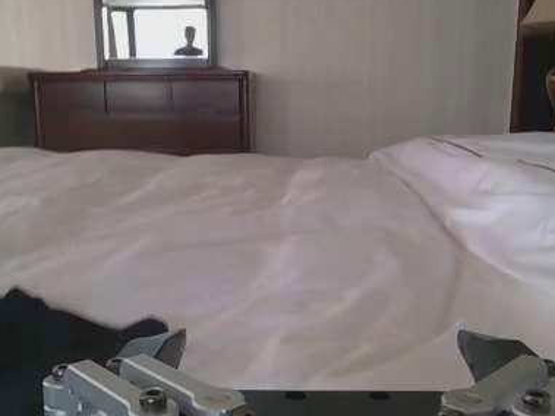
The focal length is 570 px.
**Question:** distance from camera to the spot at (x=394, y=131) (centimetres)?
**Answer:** 347.1 cm.

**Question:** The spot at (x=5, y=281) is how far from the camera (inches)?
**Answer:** 22.4 in.

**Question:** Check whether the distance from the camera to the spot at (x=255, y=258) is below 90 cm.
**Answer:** Yes.

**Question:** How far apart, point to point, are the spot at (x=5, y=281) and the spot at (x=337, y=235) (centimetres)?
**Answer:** 37.7 cm.

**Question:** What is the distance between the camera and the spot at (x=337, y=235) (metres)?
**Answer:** 0.720 m.

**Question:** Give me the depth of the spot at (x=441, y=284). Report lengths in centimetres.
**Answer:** 57.8 cm.

